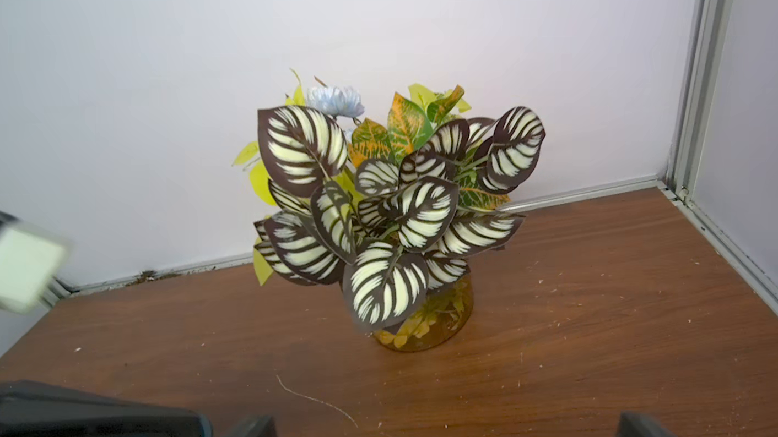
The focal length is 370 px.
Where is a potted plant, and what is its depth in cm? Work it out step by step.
Location: (389, 196)
Edges: (258, 136), (499, 246)
Apparent size = sqrt((499 - 258)^2 + (246 - 136)^2) = 265 px
Actual size ≈ 18.0 cm
Distance = focal length * actual size / apparent size = 370 * 18.0 / 265 = 25.1 cm
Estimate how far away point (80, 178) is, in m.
0.62
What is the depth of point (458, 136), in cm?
25.6
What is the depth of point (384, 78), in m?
0.53
